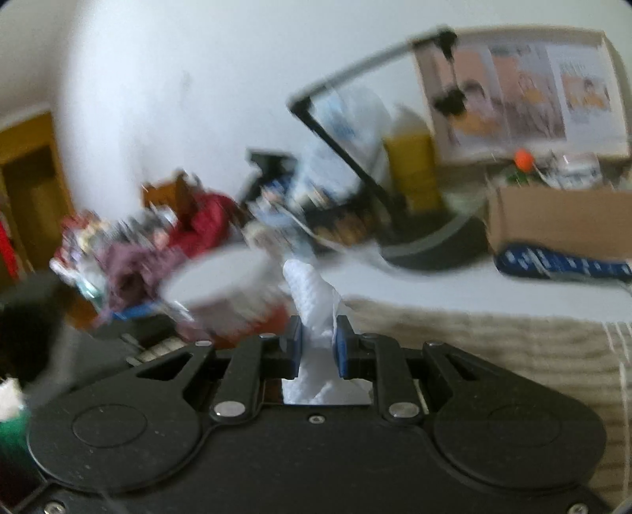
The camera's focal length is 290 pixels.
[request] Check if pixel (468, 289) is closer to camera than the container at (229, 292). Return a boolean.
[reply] False
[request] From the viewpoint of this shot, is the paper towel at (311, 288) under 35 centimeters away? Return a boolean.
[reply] True
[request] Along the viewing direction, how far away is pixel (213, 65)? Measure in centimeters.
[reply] 67.1 centimeters
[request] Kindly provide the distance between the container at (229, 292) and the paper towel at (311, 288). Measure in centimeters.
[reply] 5.2 centimeters
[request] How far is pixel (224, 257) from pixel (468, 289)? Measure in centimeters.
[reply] 25.8 centimeters
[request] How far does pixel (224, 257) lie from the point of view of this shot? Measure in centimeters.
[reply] 21.8 centimeters
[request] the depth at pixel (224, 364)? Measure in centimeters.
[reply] 8.1 centimeters
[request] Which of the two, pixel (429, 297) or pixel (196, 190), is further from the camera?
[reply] Pixel (196, 190)
